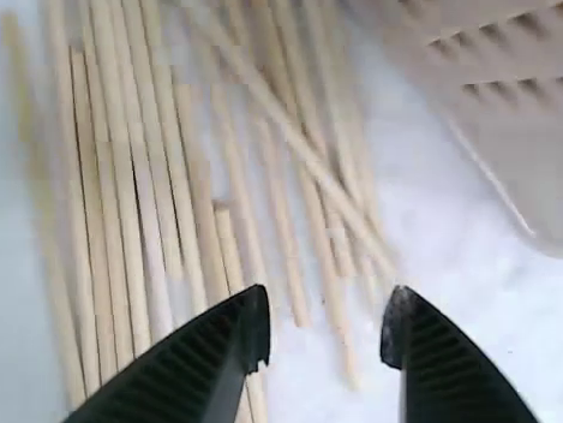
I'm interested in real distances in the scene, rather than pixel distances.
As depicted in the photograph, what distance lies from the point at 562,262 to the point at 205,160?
0.509 ft

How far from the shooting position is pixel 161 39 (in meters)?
0.197

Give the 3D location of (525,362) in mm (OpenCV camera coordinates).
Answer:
(105, 65, 236)

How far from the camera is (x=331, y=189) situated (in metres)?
0.207

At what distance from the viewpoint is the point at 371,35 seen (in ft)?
0.673

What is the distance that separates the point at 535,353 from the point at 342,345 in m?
0.087

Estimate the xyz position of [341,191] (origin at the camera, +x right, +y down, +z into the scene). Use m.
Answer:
(0.023, -0.008, 0.208)

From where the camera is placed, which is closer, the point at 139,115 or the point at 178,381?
the point at 178,381

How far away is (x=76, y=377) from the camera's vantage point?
0.215 metres

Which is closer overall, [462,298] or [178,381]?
[178,381]

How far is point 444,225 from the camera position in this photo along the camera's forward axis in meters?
0.220

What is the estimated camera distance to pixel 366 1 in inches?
7.64

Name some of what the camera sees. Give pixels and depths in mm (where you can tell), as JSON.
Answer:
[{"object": "basket", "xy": [527, 75]}, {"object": "loose chopsticks", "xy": [144, 171], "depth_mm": 202}]

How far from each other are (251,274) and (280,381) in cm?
4.6

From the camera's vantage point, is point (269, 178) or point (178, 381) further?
point (269, 178)

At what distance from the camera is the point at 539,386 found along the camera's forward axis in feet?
0.785

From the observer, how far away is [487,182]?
22.0 centimetres
